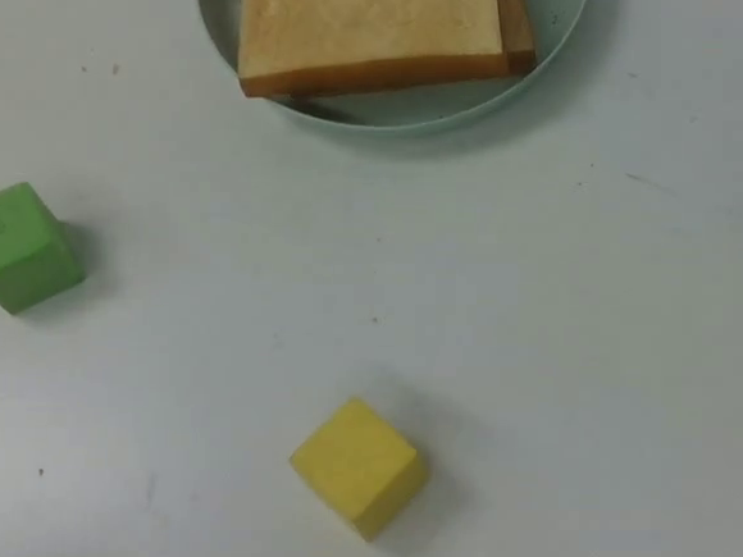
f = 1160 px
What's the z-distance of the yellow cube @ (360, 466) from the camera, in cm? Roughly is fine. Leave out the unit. 43
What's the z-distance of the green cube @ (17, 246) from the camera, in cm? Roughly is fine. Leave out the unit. 48
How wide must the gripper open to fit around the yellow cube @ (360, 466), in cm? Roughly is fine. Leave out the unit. 5
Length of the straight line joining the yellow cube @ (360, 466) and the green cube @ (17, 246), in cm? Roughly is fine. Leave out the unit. 17
